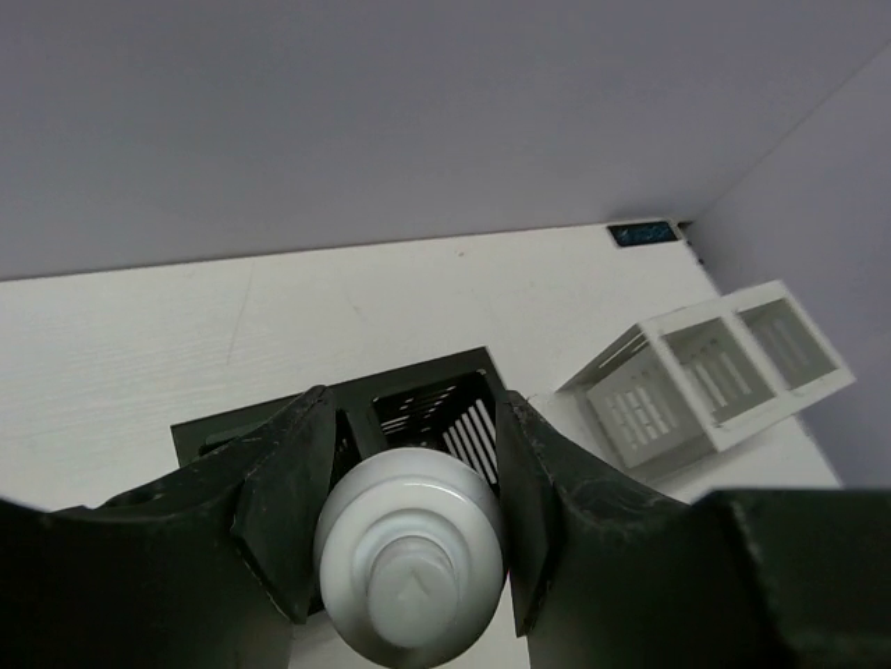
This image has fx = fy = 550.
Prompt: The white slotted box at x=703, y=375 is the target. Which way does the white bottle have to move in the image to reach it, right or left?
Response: right

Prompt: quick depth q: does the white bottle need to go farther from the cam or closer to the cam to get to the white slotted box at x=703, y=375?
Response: farther

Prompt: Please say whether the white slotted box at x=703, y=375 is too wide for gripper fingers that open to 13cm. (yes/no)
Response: No.

